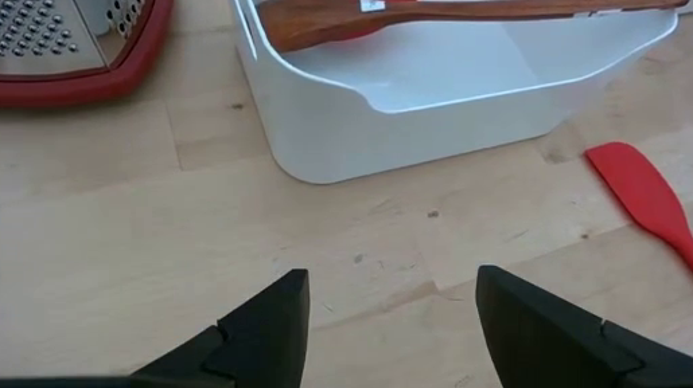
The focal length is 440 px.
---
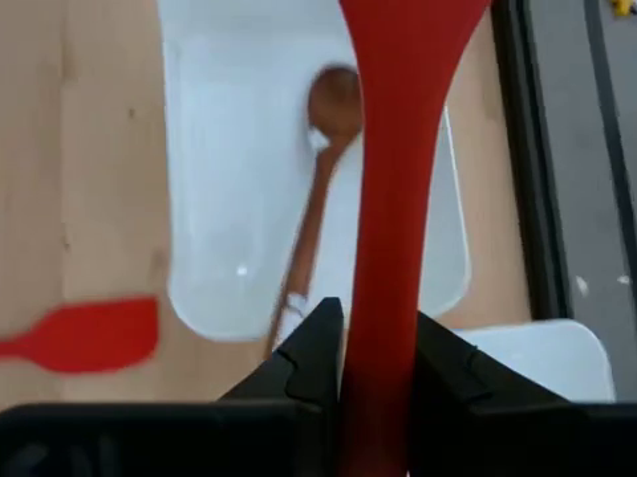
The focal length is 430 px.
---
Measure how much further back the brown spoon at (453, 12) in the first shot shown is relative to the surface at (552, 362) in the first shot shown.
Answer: Depth difference is 150 mm.
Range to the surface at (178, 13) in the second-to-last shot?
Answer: Roughly 261 mm from the viewpoint.
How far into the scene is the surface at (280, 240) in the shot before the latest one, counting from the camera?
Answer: It's 201 mm away.
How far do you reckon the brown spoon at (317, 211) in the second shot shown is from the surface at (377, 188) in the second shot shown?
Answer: It's about 159 mm.
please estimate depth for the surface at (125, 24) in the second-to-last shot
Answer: I'd estimate 207 mm.
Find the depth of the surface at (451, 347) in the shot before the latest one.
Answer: 190 mm, roughly.
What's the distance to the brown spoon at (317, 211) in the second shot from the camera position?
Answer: The camera is 222 mm from the brown spoon at (317, 211) in the second shot.
